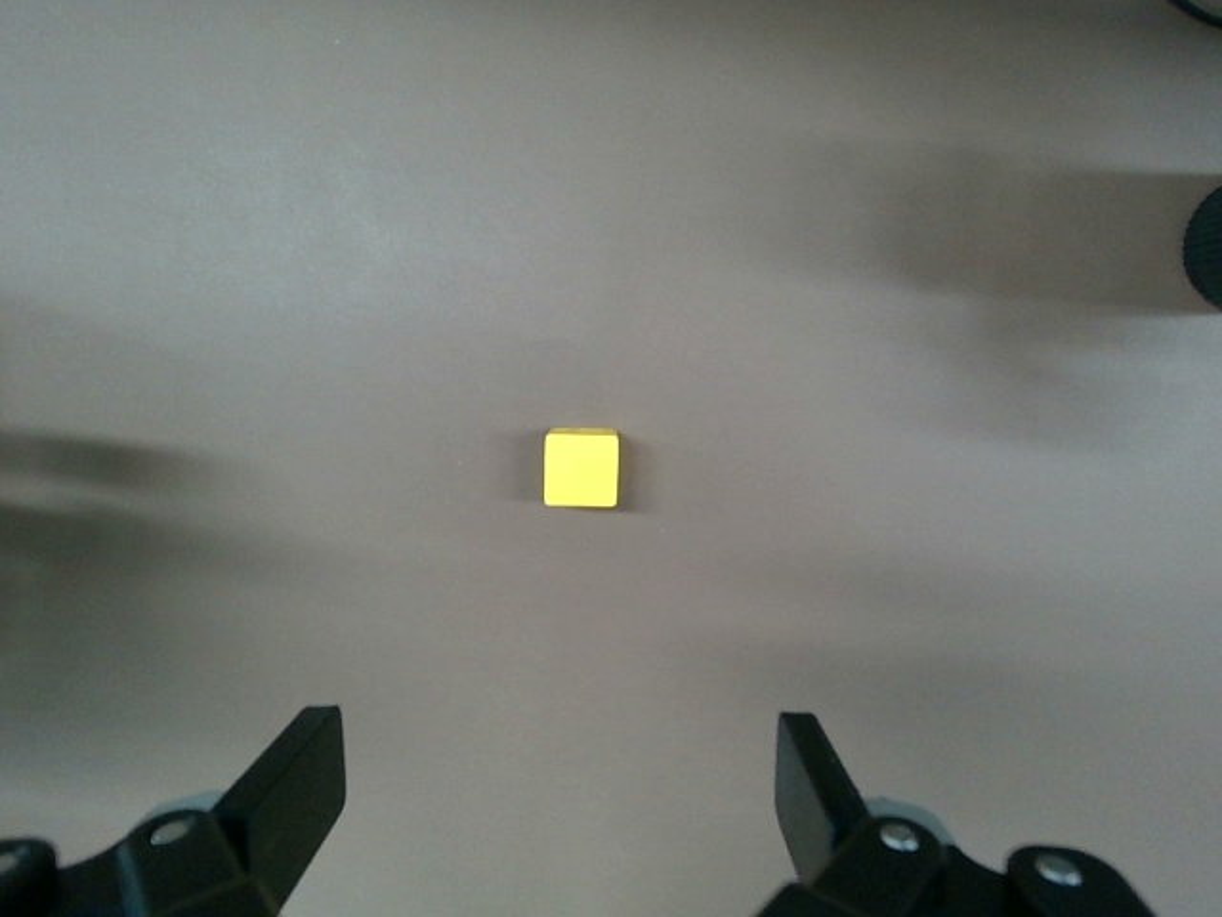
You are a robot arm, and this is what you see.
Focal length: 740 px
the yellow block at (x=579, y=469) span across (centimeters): 5.2
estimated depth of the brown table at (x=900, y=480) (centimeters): 53.9
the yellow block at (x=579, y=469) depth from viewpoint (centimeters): 49.6
